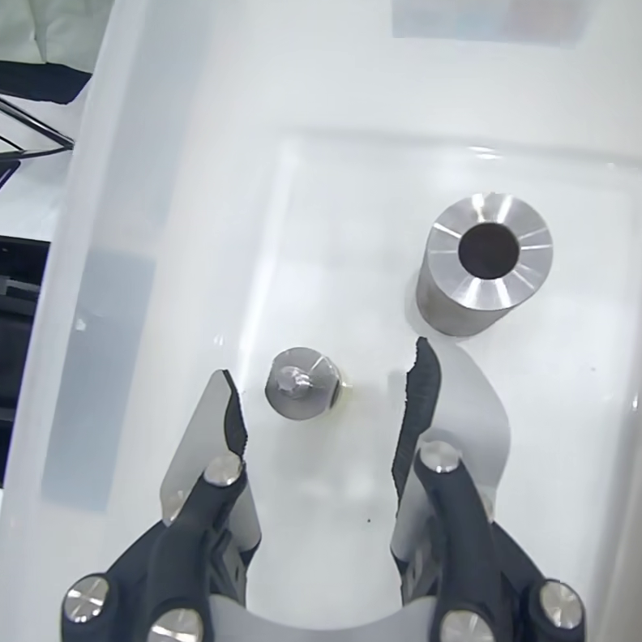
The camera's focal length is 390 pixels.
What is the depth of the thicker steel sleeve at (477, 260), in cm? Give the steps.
Actual size ~ 3.8 cm
Opposite edges: (443, 211), (511, 309)
Apparent size = sqrt((511 - 443)**2 + (309 - 211)**2) = 119 px
Depth = focal length * actual size / apparent size = 390 * 3.8 / 119 = 12.5 cm
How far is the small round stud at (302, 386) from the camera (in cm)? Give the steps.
Actual size ~ 2.5 cm
Opposite edges: (292, 420), (314, 350)
Apparent size = sqrt((314 - 292)**2 + (420 - 350)**2) = 73 px
Depth = focal length * actual size / apparent size = 390 * 2.5 / 73 = 13.4 cm
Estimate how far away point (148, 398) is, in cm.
18.6
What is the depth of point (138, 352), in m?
0.185
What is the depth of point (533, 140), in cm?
16.3
